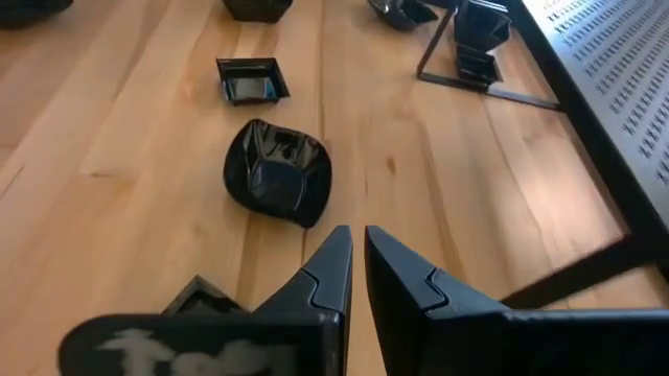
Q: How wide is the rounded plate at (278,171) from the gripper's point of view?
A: 85 mm.
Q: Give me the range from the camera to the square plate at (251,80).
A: 343 mm.
